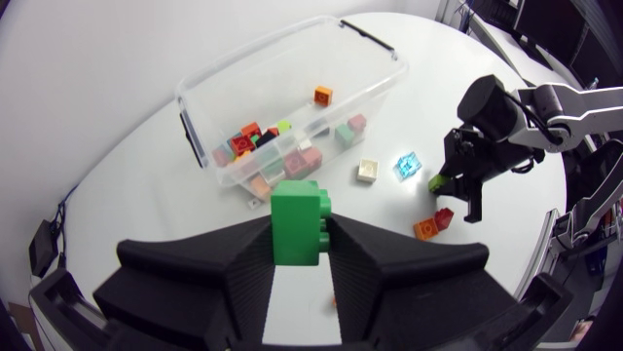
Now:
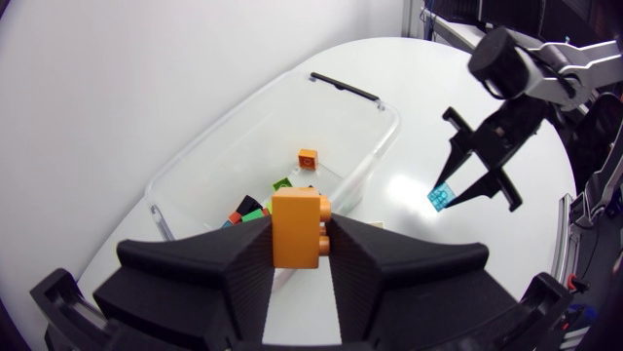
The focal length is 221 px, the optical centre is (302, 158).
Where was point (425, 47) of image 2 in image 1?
[458, 37]
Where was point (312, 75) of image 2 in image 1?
[342, 22]
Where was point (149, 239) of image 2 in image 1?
[160, 147]
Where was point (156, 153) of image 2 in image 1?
[184, 72]
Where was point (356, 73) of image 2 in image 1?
[384, 39]
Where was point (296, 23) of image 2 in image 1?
out of view
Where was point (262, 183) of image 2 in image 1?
[278, 110]
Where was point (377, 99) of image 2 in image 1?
[392, 50]
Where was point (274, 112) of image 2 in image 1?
[303, 46]
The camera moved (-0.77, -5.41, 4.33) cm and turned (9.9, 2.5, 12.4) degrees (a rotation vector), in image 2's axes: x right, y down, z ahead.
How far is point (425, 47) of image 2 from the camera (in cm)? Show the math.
In image 1: (458, 37)
Lens distortion: too large to triangulate
Estimated depth ≈ 67.2 cm
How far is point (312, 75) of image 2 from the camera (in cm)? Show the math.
In image 1: (342, 22)
Lens distortion: too large to triangulate
Estimated depth ≈ 29.5 cm
